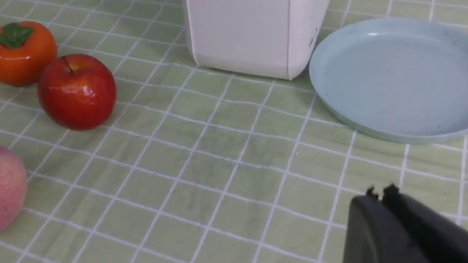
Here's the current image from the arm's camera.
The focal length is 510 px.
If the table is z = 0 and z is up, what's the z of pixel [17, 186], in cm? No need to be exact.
approximately 5cm
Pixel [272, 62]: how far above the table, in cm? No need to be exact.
approximately 4cm
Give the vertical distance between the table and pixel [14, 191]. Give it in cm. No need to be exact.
approximately 4cm
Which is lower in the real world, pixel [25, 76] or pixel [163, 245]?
pixel [163, 245]
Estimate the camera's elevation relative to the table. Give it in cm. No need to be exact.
approximately 39cm
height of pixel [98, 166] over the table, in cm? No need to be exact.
approximately 0cm
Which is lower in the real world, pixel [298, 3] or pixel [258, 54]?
pixel [258, 54]
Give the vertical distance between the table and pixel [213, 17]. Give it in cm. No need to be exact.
approximately 9cm
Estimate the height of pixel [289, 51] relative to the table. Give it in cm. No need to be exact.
approximately 6cm
